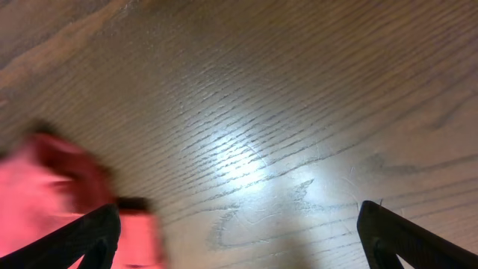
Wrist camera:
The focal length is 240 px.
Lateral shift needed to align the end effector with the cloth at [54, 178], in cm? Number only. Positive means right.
-15.5

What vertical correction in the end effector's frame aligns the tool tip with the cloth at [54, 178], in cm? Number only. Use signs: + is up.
-4.8

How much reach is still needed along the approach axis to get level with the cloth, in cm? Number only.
9.5

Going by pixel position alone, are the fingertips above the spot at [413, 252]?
yes

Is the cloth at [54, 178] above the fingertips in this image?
yes

